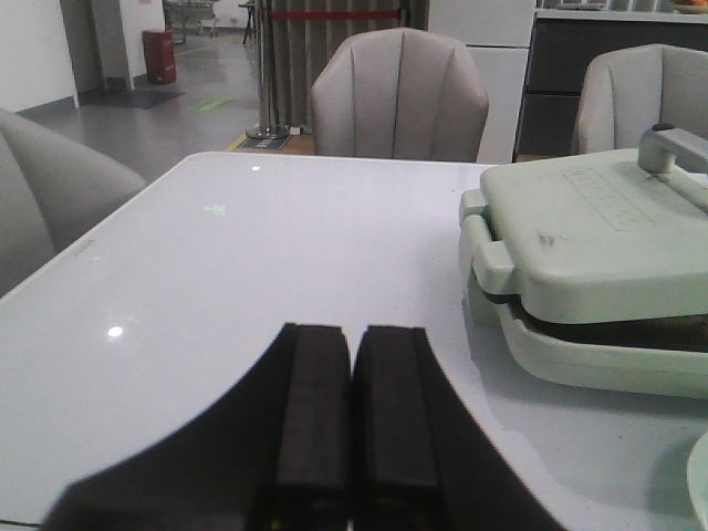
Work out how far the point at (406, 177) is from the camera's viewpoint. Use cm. 83.7 cm.
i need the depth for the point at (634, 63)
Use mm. 1274 mm.
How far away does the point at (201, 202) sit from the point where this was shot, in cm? 71.9 cm.
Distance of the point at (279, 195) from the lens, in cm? 75.3 cm.
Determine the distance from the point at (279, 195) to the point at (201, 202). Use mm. 104 mm.
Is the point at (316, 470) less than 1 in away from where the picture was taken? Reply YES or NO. NO.
